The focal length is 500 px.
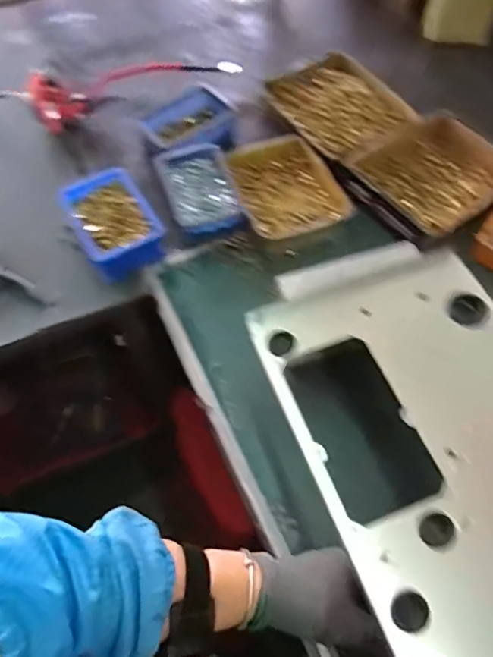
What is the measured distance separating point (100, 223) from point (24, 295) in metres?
0.144

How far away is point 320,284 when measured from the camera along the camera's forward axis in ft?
1.754

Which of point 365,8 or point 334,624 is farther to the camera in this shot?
point 365,8

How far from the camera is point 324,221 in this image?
0.692m

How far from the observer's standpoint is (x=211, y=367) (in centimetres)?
63.0

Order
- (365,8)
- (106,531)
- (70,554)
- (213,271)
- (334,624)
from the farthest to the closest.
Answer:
(365,8)
(213,271)
(334,624)
(106,531)
(70,554)

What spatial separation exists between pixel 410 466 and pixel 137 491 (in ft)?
2.889

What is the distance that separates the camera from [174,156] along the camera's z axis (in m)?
0.737

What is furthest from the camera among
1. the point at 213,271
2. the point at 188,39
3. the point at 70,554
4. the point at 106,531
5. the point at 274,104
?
the point at 188,39

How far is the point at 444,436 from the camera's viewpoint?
0.446m

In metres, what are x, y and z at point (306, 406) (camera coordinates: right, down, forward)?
(0.073, 0.096, 0.620)

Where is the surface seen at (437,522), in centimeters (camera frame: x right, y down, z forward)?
(15.5, 15.8, 41.1)

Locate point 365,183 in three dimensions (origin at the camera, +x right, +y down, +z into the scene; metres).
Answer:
(0.168, -0.204, 0.712)

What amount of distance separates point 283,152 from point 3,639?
2.279 feet

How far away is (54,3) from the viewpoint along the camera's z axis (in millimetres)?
1076

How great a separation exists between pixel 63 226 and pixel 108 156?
0.596 feet

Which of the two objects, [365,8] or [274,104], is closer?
[274,104]

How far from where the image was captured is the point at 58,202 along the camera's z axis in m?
0.707

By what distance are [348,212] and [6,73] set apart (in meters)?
0.827

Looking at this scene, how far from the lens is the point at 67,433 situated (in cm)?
109.8

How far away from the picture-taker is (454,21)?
918mm

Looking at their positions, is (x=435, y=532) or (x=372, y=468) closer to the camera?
(x=435, y=532)

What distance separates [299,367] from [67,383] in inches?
25.48
